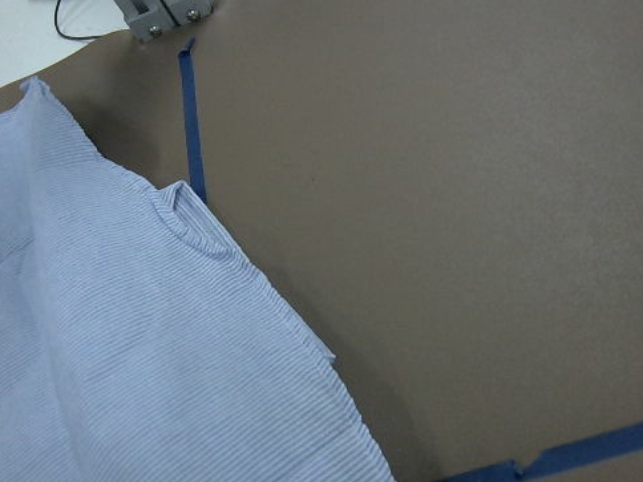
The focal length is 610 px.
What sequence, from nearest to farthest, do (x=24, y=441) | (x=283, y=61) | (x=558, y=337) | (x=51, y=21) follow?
(x=558, y=337) < (x=24, y=441) < (x=283, y=61) < (x=51, y=21)

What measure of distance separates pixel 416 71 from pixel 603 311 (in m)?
0.190

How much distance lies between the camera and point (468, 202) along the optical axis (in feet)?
1.067

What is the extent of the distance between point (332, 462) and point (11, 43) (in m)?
0.725

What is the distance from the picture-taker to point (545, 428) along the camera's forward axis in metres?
0.252

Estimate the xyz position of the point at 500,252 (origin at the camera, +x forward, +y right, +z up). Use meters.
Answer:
(0.304, 0.089, -0.006)

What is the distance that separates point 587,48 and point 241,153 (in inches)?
8.60

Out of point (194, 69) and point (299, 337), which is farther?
point (194, 69)

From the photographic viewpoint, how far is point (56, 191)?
0.418 meters

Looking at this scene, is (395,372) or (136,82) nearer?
(395,372)

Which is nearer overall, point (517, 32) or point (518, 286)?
point (518, 286)

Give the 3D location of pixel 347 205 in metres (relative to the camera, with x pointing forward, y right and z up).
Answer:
(0.350, 0.015, 0.021)

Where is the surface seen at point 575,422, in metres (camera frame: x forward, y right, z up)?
(0.251, 0.105, -0.075)

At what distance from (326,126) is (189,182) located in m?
0.096

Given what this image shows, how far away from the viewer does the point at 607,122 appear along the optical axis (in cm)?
32.2

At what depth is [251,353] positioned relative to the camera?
0.317 meters

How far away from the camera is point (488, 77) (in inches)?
14.30

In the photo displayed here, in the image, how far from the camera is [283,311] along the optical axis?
324 millimetres

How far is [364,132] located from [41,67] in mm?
516

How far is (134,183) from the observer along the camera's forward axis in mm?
404

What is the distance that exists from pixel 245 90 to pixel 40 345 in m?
0.210

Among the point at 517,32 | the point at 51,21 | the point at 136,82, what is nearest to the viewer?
the point at 517,32

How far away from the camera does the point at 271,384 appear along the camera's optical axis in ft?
0.992
